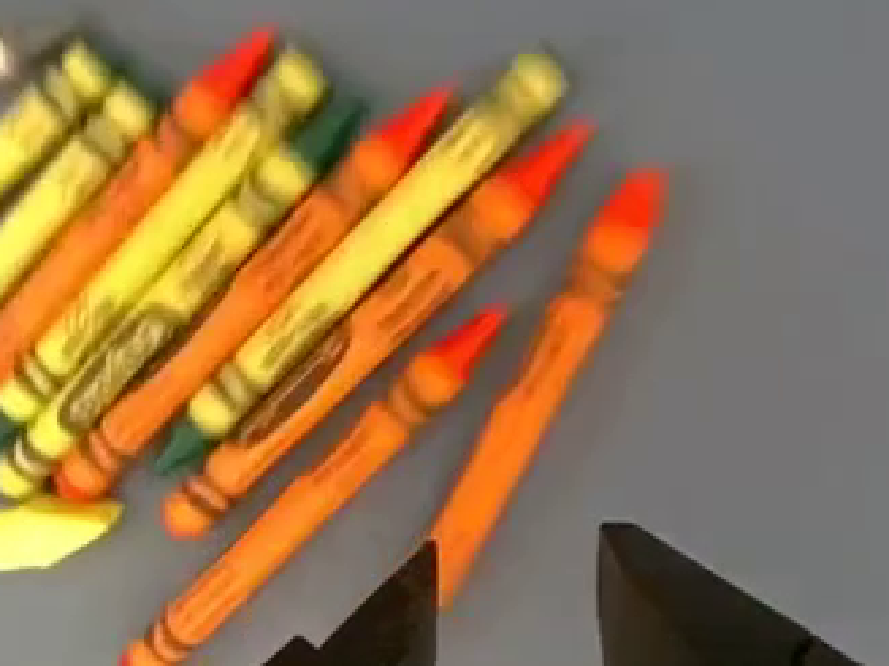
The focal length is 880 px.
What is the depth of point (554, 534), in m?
0.141
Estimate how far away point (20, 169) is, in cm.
14.4
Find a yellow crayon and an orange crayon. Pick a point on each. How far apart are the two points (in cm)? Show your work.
Yellow crayon: at (472, 144), depth: about 12.8 cm
Orange crayon: at (437, 374), depth: about 13.3 cm
Difference across the image: about 3.4 cm
Depth difference = 13.3 - 12.8 = 0.5 cm
Straight-line distance = sqrt(difference across the image^2 + depth difference^2) = sqrt(3.4^2 + 0.5^2) = 3.4 cm
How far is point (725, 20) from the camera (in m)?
0.126
